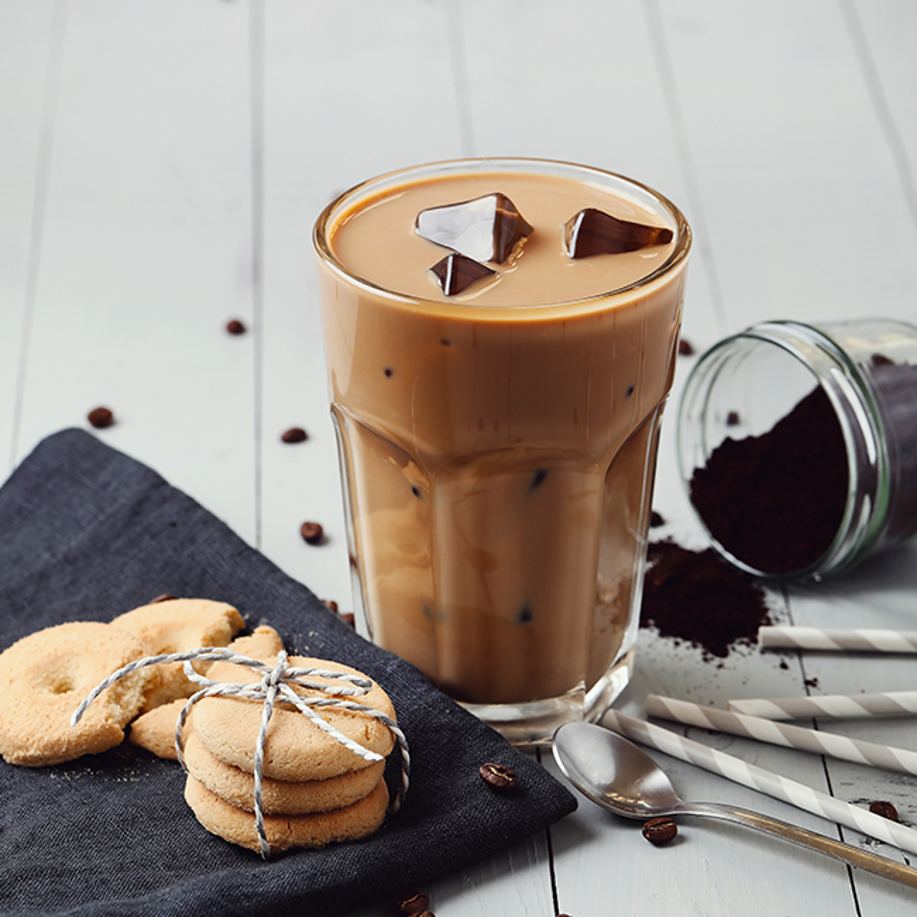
which is bigger between the milky coffee drink and the twine bow The milky coffee drink
Which is the longer object end to end, the glass rim at column 495, row 165 or the round butter cookie at column 294, row 730? The glass rim
The twine bow at column 268, row 694 to the jar rim at column 851, row 425, how far, in m? No need to be exact. Approx. 0.19 m
0.03 m wide hole, the milky coffee drink pass or not No
width of the jar rim at column 851, row 425, in m? No need to be exact. Approx. 0.07 m
distance camera the coffee ice cube at column 477, row 227
(in m) No need to be exact. Approx. 0.43 m
